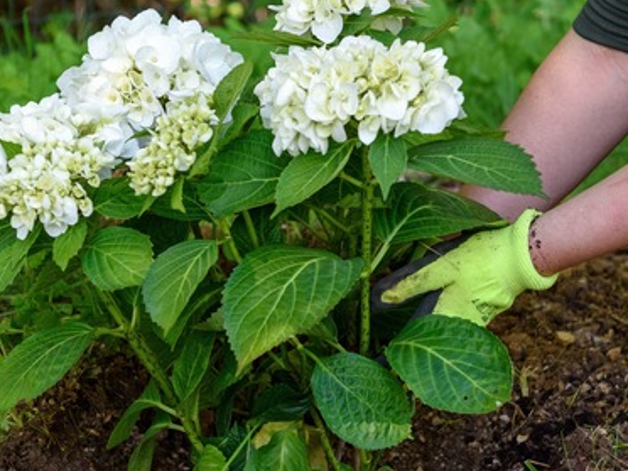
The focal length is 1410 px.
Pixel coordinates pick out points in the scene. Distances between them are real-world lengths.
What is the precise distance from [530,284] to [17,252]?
28.6 inches

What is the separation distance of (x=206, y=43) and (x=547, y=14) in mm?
2226

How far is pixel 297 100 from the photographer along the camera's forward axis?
1650mm

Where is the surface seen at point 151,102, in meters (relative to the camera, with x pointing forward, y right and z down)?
(1.74, -0.20, -0.16)

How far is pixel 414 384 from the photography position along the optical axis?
1754 millimetres

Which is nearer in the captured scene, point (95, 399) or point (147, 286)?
point (147, 286)

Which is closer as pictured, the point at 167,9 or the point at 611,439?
the point at 611,439

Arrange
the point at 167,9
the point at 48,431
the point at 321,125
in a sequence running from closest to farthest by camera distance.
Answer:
the point at 321,125, the point at 48,431, the point at 167,9

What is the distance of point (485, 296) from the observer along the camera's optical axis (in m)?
2.03

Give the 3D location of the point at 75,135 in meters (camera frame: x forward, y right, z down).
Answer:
(1.73, -0.29, -0.12)

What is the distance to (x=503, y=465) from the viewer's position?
219 cm

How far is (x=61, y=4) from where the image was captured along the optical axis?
4195mm

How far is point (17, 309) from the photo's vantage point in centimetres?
233

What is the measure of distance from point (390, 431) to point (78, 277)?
2.46ft

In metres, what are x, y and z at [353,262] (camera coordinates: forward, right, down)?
(1.76, 0.05, 0.03)

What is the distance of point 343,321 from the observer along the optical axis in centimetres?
206

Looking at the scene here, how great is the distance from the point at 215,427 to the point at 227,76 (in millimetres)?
653

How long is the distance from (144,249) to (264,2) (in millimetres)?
2264

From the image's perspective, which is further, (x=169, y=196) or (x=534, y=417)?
(x=534, y=417)

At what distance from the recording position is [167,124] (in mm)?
1725

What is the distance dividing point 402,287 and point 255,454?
14.2 inches

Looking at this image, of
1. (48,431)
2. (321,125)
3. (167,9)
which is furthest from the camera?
(167,9)

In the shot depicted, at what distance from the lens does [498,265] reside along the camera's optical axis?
2.03m
